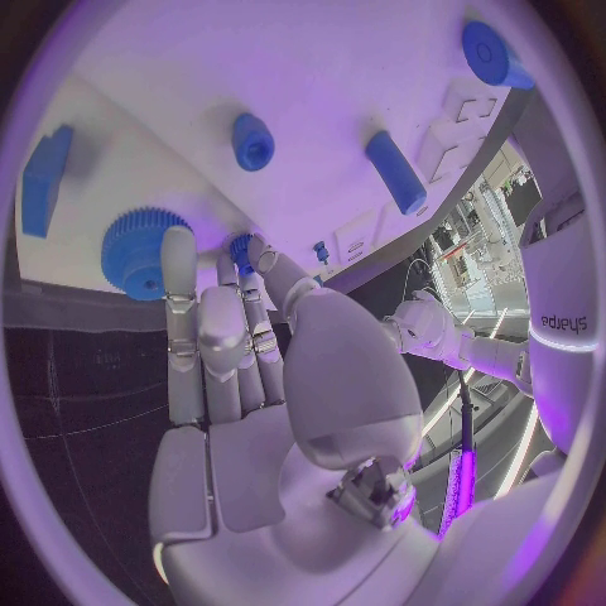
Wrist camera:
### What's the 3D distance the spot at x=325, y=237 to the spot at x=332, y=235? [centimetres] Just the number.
1

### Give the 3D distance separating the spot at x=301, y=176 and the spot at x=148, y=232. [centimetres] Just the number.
8

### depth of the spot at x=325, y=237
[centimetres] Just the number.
19

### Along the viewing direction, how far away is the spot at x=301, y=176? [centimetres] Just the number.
8

